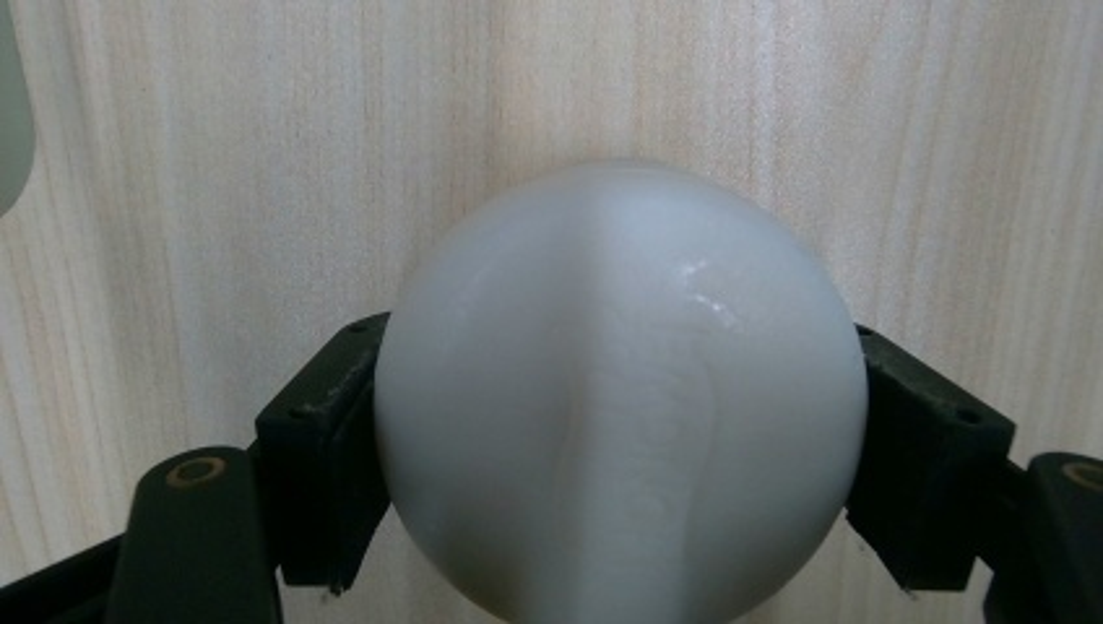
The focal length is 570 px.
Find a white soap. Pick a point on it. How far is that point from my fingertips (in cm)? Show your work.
Where the fingertips would meet: at (599, 349), depth ≈ 11.4 cm
White soap: at (623, 370), depth ≈ 6.4 cm
Forward = object depth − fingertip depth = 6.4 − 11.4 = -5.0 cm
Right of the fingertips ≈ -0.2 cm
Down from the fingertips ≈ -0.1 cm
Straight-line distance = √(forward² + right² + down²) = √((-5.0)² + (-0.2)² + (-0.1)²) = 5.0 cm
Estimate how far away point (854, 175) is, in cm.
9.9
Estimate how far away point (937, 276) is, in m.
0.102
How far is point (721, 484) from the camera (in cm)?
6.7
